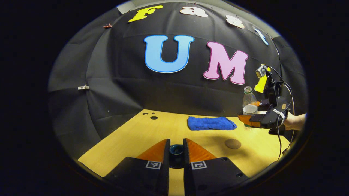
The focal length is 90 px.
Input: From the camera's point of view, is the teacup lid at pixel (176, 150) more than 60 mm away? Reply YES or NO.
Output: YES
Input: From the camera's point of view, is the spot at pixel (206, 156) more than 30 mm away? Reply YES or NO.
Output: YES
Input: From the camera's point of view, is the spot at pixel (200, 80) more than 400 mm away? Reply YES or NO.
Output: YES
Input: From the camera's point of view, is the blue cloth at pixel (211, 122) more than 1100 mm away? Reply YES or NO.
Output: NO
Input: From the camera's point of view, is the round brown coaster at pixel (233, 143) more than 200 mm away? Reply YES or NO.
Output: YES
Input: From the camera's point of view, is the spot at pixel (192, 109) more than 1500 mm away? Reply YES or NO.
Output: NO
Input: How far is the spot at pixel (113, 139) from where the picture was taken in millimeters? A rough figure will do.
Output: The picture puts the spot at pixel (113, 139) at a depth of 297 mm.
